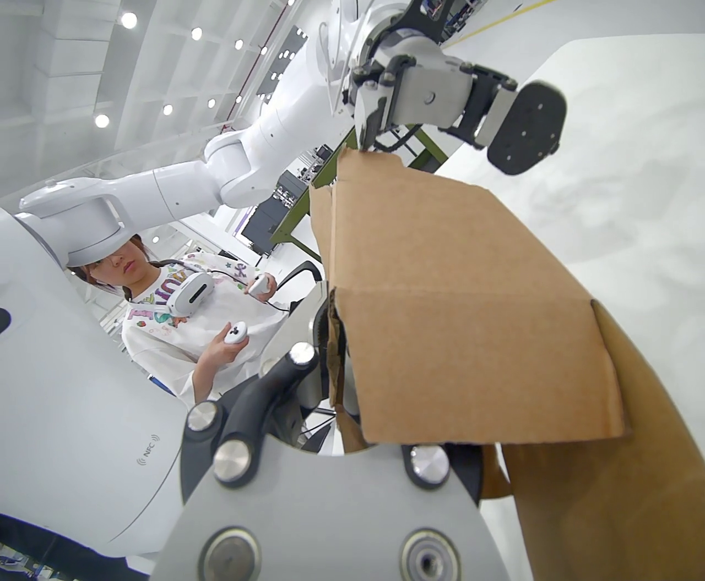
What distance separates the carton @ (456, 307) from the camera? Answer: 3.0 inches.
What distance separates the point at (508, 38) from the camera? Answer: 70.9 inches.
What distance separates the point at (292, 498) from the camera? Answer: 2.0 inches.
